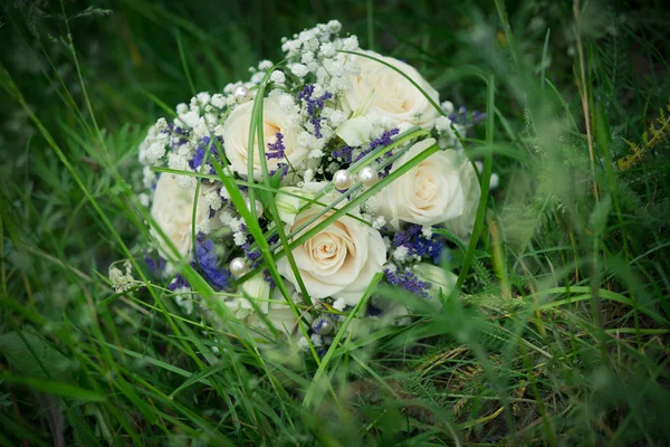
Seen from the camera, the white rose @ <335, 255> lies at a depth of 44.6 cm.
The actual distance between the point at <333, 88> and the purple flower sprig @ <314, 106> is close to 1.9 cm.
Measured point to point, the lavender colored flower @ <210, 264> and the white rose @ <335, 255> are 8.3 cm apart.
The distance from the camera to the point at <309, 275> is 44.8 cm.
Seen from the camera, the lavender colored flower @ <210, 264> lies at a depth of 45.8 cm.
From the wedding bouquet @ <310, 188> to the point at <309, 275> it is 5.6 cm.
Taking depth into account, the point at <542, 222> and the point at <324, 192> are 15.4 cm apart.
